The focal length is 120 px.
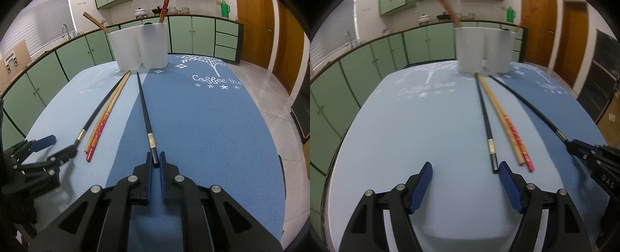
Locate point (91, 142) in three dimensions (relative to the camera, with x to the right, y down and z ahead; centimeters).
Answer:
(-9.2, 2.3, 15.2)

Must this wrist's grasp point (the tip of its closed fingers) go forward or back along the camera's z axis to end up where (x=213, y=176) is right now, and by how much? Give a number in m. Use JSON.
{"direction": "back", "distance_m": 0.023}

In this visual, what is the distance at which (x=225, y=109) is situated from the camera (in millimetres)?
164

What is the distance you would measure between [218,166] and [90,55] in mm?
1840

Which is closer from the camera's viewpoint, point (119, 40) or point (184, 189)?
point (184, 189)

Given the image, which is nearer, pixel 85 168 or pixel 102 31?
pixel 85 168

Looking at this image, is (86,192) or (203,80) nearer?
(86,192)

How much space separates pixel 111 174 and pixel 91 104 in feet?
0.53

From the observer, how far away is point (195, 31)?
4.360 feet

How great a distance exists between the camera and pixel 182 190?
0.07 meters

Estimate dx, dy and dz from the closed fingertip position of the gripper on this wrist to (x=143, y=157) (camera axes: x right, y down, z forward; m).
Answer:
(-0.015, -0.001, 0.004)

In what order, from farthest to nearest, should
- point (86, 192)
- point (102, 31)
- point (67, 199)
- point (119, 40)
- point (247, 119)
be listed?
point (102, 31) → point (119, 40) → point (247, 119) → point (67, 199) → point (86, 192)

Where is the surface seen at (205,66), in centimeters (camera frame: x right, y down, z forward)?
(13.5, -16.1, 26.9)

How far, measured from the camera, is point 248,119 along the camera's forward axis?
0.14 metres

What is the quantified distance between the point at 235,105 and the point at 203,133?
0.09 meters

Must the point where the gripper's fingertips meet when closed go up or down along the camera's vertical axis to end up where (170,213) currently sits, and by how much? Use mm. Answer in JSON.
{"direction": "down", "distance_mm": 46}

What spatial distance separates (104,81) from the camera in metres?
0.28

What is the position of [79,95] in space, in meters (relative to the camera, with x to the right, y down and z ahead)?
(-0.201, -0.082, 0.260)

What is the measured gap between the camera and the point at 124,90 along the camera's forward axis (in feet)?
0.76

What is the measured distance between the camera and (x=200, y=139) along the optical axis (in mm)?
138

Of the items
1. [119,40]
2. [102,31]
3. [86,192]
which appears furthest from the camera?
[102,31]

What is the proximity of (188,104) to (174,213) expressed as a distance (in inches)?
5.96

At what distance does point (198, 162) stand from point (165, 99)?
11.6 centimetres

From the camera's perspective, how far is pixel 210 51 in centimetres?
150.5

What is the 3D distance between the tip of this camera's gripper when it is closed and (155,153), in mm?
7

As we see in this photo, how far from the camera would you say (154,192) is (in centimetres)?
10.6

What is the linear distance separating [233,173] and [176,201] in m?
0.08
